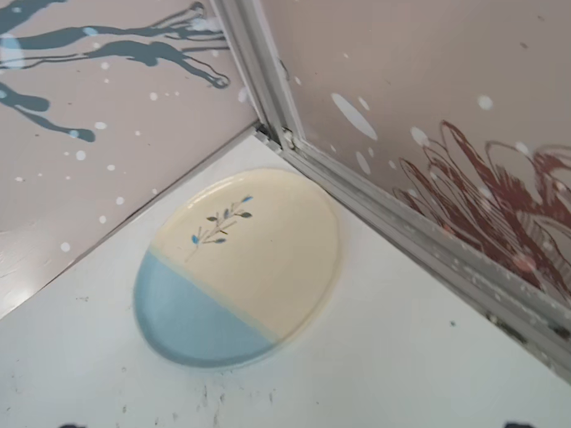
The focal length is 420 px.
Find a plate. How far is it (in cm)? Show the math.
Position in the image: (238, 262)
Edges: (143, 334), (331, 205)
Span in pixels = √((331 − 143)² + (334 − 205)²) = 228 px
Real span ≈ 20.5 cm
Depth = focal length × real span ÷ span in pixels = 420 × 20.5 ÷ 228 = 37.8 cm
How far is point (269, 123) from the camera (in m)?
0.558
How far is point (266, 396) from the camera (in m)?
0.315
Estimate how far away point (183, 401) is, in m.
0.331
